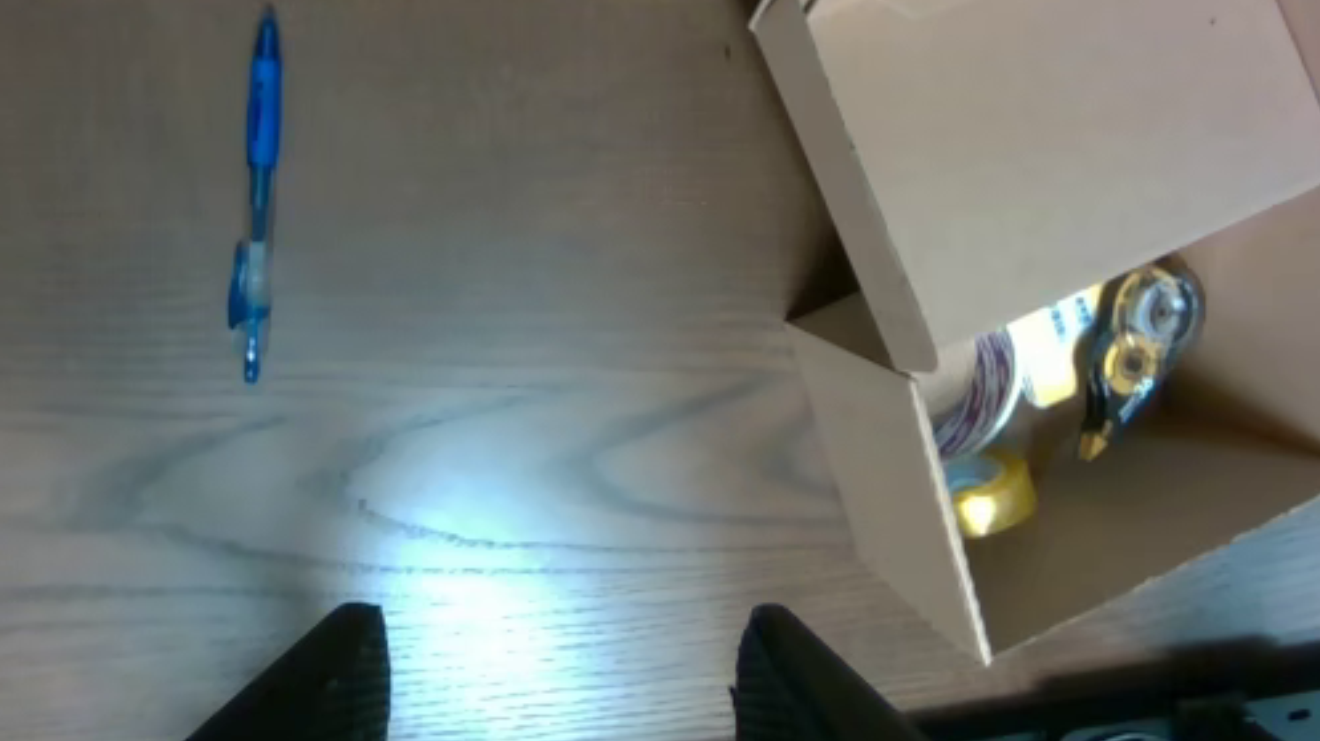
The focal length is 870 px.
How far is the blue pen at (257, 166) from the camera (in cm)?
34.3
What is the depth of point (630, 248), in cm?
37.9
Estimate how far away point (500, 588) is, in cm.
40.4
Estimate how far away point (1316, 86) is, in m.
0.321
